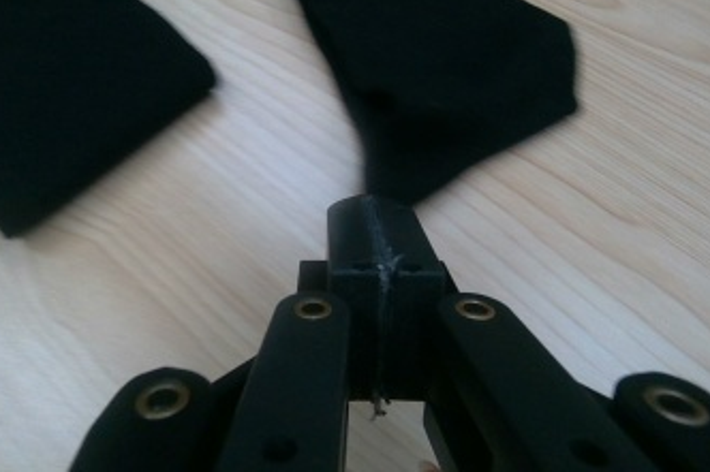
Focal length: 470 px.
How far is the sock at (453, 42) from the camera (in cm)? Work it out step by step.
True size ≈ 8.1 cm
Opposite edges: (337, 86), (542, 10)
Size in the image = √((542 − 337)² + (86 − 10)²) = 219 px
Depth = focal length × true size / size in the image = 470 × 8.1 / 219 = 17.4 cm
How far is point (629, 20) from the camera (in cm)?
19.5
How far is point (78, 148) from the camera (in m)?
0.150
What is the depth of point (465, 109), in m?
0.138
